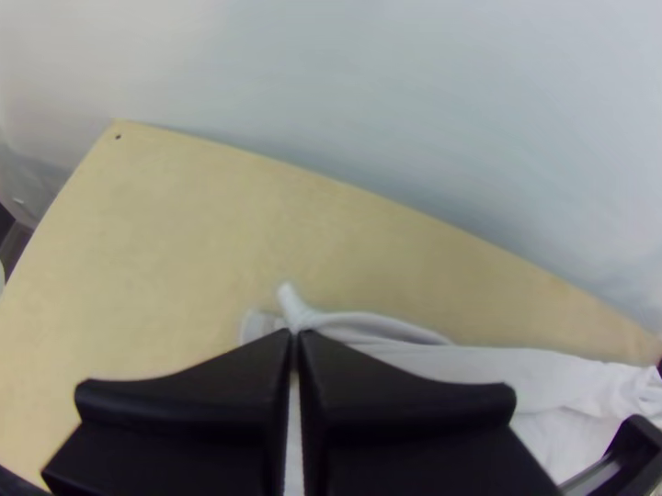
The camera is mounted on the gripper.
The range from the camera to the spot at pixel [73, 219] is 23.3 cm.
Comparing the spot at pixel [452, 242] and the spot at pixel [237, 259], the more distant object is the spot at pixel [452, 242].
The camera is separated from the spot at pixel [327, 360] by 7.0 cm.
